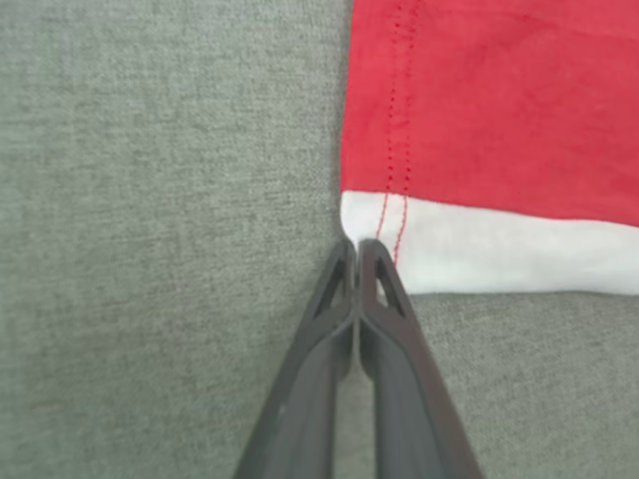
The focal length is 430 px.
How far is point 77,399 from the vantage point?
8.5cm

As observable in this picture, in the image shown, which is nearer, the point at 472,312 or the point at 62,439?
the point at 62,439

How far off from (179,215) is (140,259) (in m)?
0.012

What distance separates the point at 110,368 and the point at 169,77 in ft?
0.204

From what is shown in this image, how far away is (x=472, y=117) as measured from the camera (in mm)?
109

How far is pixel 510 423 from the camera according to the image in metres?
0.105

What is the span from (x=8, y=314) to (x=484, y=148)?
112 mm

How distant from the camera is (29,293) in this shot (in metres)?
0.085

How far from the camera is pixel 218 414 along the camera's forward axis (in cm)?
9.0

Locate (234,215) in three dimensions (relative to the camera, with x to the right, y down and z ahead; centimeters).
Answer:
(-1.9, -0.5, 9.4)

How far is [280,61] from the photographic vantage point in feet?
0.332

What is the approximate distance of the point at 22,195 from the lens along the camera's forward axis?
0.285 ft

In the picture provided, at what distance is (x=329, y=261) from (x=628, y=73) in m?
0.117

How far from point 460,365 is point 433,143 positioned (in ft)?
0.178

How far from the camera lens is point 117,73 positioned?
9.3 centimetres

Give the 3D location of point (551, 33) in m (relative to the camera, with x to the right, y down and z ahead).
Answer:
(0.069, -0.062, 0.119)

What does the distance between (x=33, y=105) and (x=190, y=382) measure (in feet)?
0.215

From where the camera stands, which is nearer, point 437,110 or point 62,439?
point 62,439

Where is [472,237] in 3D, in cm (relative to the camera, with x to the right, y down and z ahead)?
(3.8, 0.0, 10.5)

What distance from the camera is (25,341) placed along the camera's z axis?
84mm
